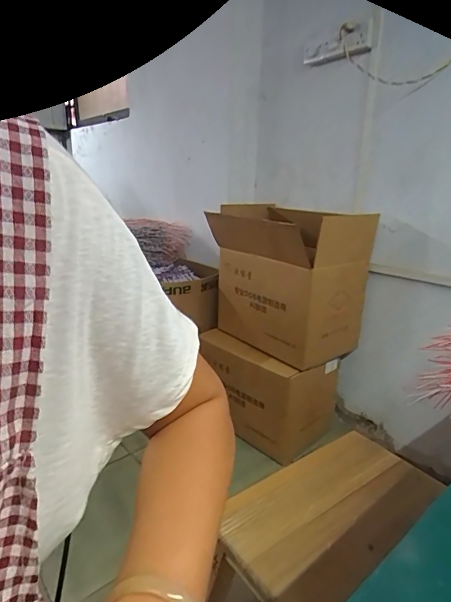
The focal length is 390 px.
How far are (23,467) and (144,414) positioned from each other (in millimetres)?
109

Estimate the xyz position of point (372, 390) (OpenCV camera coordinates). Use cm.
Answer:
(55.0, 33.6, 147.6)

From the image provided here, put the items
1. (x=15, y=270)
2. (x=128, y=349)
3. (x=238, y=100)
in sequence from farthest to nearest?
(x=238, y=100), (x=128, y=349), (x=15, y=270)

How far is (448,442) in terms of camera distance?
1.240m

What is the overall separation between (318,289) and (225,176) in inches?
27.51

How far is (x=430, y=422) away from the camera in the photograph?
1.285m

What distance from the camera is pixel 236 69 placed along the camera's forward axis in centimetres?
160.2

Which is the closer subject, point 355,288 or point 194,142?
point 355,288

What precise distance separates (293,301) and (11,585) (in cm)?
113.2

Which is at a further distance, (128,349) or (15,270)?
(128,349)

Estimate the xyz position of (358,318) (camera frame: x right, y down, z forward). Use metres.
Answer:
(0.469, 0.063, 1.395)

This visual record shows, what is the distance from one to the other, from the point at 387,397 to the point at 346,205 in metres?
0.711

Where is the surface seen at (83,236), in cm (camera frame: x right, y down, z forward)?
(-8.2, -3.7, 22.8)

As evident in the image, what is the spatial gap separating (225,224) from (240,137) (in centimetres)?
51.3

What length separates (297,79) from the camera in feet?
5.063

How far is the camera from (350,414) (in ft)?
5.102

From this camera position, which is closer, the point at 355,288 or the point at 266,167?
the point at 355,288

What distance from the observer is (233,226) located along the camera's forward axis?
1.353 meters

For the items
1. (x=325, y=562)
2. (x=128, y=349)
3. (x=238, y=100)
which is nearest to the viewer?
(x=128, y=349)

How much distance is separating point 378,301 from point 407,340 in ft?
0.546

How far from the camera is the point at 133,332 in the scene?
27.7 cm

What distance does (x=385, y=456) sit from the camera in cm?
69.5

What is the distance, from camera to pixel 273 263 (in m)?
1.328
